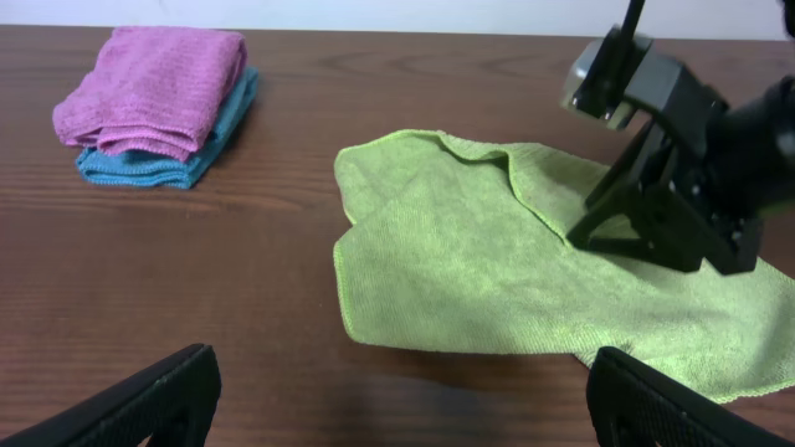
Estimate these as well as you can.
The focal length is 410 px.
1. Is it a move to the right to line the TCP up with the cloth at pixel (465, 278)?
yep
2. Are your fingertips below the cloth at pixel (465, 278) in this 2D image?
yep
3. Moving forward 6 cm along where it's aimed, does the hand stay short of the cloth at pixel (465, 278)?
yep
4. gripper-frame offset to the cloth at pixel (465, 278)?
right by 4.3 cm, down by 7.5 cm and forward by 15.0 cm
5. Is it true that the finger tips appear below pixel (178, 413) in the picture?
nope
